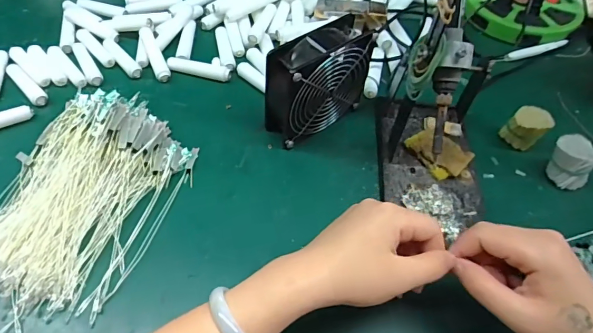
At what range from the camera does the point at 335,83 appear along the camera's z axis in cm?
43.4

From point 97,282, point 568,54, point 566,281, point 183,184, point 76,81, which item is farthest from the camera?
point 568,54

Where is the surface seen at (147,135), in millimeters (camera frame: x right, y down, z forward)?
(-163, -34, 418)

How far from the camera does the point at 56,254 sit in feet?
1.153

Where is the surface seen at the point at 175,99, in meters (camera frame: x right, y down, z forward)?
(-0.159, -0.088, 0.503)

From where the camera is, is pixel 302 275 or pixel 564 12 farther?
pixel 564 12

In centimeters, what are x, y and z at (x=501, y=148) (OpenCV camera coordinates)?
(23.5, -2.3, 49.3)

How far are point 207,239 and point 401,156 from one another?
22.9cm

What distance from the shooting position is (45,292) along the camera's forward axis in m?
0.339

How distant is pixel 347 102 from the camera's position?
478 mm

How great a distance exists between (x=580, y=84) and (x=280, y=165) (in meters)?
0.432

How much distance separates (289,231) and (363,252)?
0.123 m

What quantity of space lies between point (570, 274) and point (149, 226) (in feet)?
1.126

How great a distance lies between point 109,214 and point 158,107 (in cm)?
16.6

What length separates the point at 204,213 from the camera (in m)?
0.409

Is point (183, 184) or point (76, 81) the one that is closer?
point (183, 184)

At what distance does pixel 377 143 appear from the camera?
47.8cm

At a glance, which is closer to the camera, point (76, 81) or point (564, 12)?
point (76, 81)

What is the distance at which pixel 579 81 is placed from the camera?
1.904ft

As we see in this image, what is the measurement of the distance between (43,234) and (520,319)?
391 millimetres

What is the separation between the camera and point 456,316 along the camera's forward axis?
15.42 inches

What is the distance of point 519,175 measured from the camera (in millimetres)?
475

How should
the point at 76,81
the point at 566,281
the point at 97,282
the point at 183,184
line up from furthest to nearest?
the point at 76,81 > the point at 183,184 > the point at 97,282 > the point at 566,281
